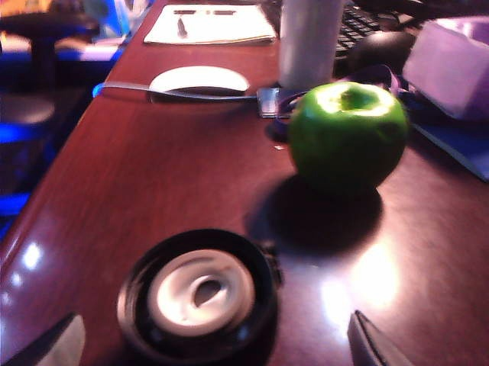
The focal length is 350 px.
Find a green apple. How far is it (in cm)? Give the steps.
Pixel: (348, 125)
Opposite edges: (289, 128), (403, 148)
Apparent span = sqrt((403 - 289)^2 + (148 - 128)^2) = 116 px
Actual span ≈ 7.4 cm
Distance from the camera = focal length * actual span / apparent span = 350 * 7.4 / 116 = 22.3 cm
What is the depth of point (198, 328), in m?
0.124
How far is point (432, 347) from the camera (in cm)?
16.5
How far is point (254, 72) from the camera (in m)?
0.478
